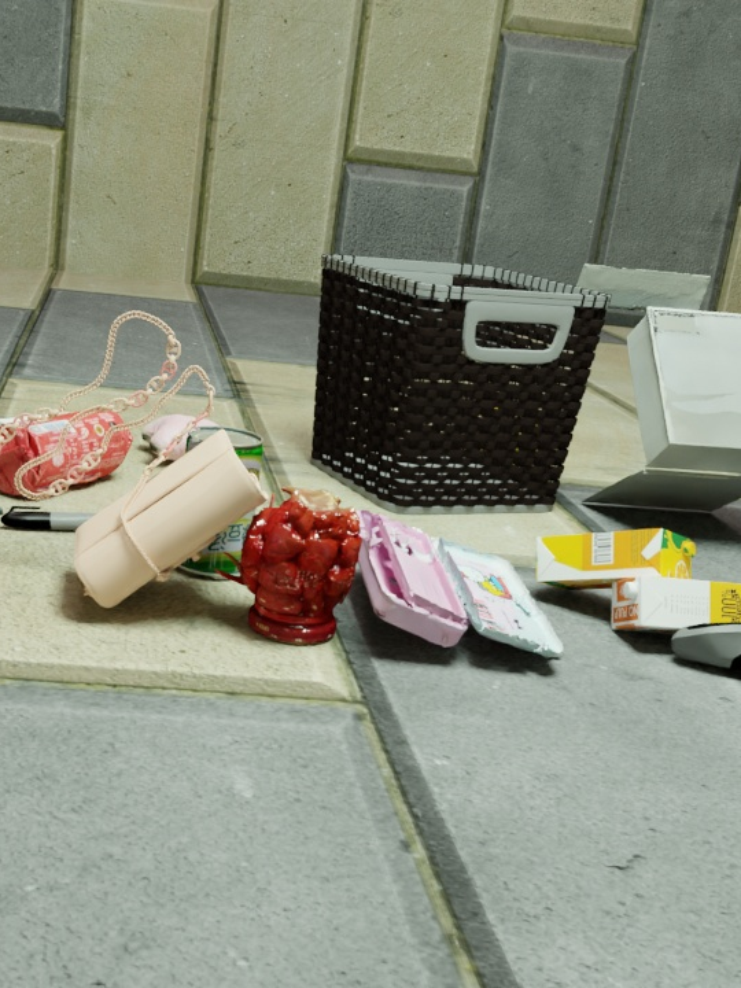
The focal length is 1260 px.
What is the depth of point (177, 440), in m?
1.417
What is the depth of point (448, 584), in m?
1.012
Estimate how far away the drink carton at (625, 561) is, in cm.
109.2
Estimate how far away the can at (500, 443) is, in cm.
160.6
